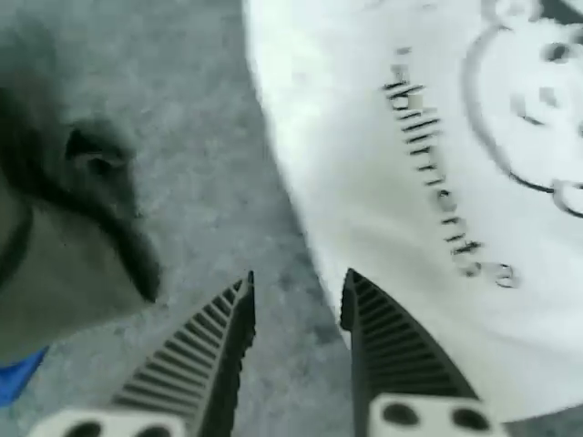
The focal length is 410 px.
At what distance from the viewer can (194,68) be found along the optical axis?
8.05 inches

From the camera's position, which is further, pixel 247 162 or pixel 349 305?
pixel 247 162

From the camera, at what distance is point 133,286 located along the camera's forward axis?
0.195m

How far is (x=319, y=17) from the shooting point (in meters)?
0.200

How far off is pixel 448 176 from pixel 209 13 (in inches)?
5.59

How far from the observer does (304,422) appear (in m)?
0.193

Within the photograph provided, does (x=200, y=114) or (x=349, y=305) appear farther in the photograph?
(x=200, y=114)

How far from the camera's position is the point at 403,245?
19.7cm

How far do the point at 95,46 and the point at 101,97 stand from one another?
0.026 metres

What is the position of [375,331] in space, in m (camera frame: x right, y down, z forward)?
(0.022, 0.028, 0.101)

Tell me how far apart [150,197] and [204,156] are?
33 mm

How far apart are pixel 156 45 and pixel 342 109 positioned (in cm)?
9.8

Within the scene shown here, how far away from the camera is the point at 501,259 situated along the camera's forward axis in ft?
0.633

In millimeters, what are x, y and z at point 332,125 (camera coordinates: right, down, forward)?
(23, -43, 197)

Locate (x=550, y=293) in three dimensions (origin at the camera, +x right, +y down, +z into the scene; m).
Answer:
(0.123, 0.036, 0.191)

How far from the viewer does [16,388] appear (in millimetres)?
206

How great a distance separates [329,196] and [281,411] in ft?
0.339

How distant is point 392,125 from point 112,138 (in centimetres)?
13.5

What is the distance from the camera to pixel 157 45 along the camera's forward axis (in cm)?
20.7

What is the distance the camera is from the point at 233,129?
19.9 cm

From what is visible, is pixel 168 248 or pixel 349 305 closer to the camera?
pixel 349 305
